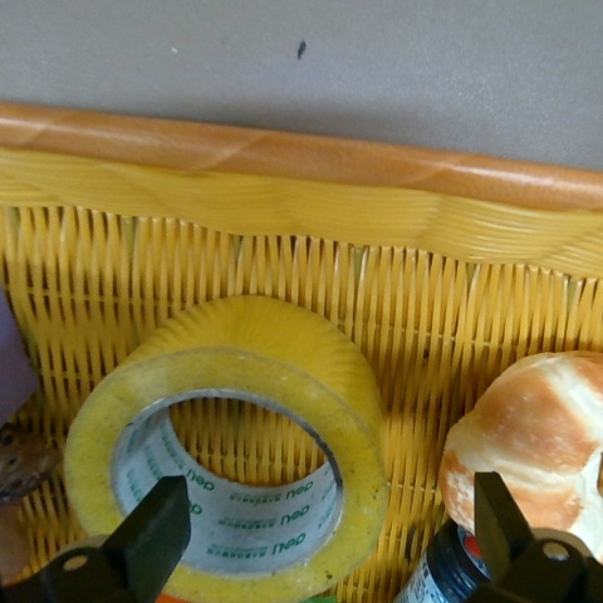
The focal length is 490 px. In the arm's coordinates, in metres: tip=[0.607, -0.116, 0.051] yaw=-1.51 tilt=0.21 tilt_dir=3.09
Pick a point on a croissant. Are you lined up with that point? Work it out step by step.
Croissant: at (549, 434)
Where the gripper would land: (333, 473)
Error right in the picture ~ 0.077 m
Error up in the picture ~ 0.010 m
Picture right, in the arm's axes = (cos(yaw), sin(yaw)) = (cos(-1.51), sin(-1.51)) = (0.061, -0.998)
Picture up, in the arm's axes = (-sin(yaw), cos(yaw)) = (0.998, 0.061)
Move = error right * picture right + error up * picture up = 0.077 * (0.061, -0.998) + 0.010 * (0.998, 0.061) = (0.015, -0.076) m
New position = tip + move = (0.607, -0.116) + (0.015, -0.076) = (0.622, -0.192) m
Length of the move = sqrt(0.015**2 + (-0.076)**2) = 0.077 m
Lined up (within 0.02 m)? 0.077 >= 0.02, so no
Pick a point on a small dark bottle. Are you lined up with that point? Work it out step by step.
Small dark bottle: at (444, 572)
Where the gripper would land: (333, 473)
Error right in the picture ~ 0.044 m
Error up in the picture ~ -0.064 m
Picture right, in the arm's axes = (cos(yaw), sin(yaw)) = (cos(-1.51), sin(-1.51)) = (0.061, -0.998)
Picture up, in the arm's axes = (-sin(yaw), cos(yaw)) = (0.998, 0.061)
Move = error right * picture right + error up * picture up = 0.044 * (0.061, -0.998) + (-0.064) * (0.998, 0.061) = (-0.061, -0.048) m
New position = tip + move = (0.607, -0.116) + (-0.061, -0.048) = (0.546, -0.164) m
Length of the move = sqrt((-0.061)**2 + (-0.048)**2) = 0.078 m
Lined up (within 0.02 m)? 0.078 >= 0.02, so no
